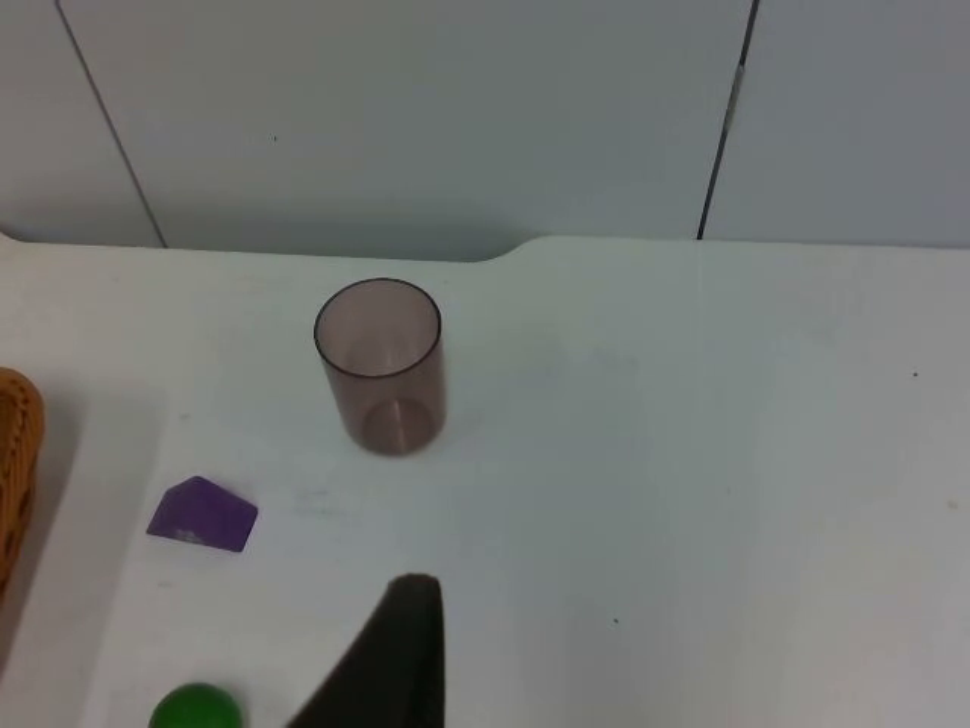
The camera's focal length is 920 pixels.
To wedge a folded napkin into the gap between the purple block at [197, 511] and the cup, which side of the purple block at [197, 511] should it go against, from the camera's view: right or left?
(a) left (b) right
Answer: b
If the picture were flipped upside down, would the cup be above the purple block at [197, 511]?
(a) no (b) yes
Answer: a
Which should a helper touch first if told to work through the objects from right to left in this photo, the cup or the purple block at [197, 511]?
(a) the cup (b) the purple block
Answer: a
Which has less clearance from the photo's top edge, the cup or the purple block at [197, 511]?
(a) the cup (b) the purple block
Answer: a
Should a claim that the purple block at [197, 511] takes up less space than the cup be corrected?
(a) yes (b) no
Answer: b
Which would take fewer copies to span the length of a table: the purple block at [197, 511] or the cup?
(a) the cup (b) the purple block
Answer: a
